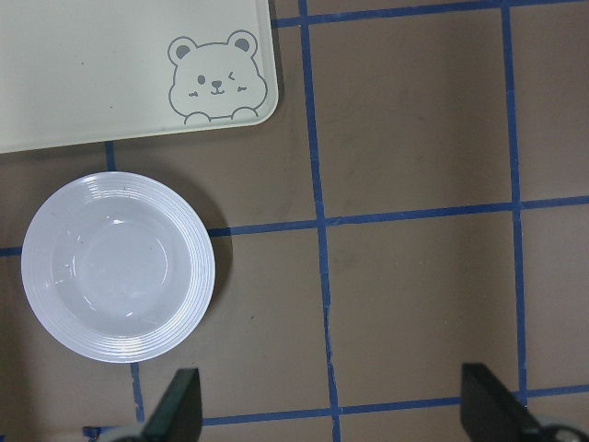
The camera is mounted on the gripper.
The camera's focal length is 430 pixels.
1. Forward gap along the tool axis between gripper tips and the plate seen at (117, 264) (centimeters)?
35.6 centimeters.
2. how far left or right do the fingers have to go to be in line with the plate seen at (117, 264)
Use centimeters.
Left 23.1 centimeters.
